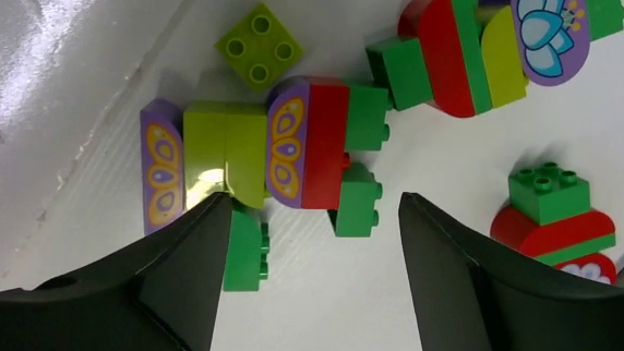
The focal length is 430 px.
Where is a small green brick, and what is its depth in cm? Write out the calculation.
Position in the image: (370, 104)
Endpoints: (368, 84), (368, 149)
Apparent size = 149 - 84 = 65 px
Physical size ≈ 3.2 cm
Distance = focal length * physical size / apparent size = 430 * 3.2 / 65 = 21.2 cm
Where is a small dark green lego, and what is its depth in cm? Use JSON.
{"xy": [549, 194], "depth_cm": 23.7}
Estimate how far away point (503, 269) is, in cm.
8.3
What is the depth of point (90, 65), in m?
0.207
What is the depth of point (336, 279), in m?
0.266
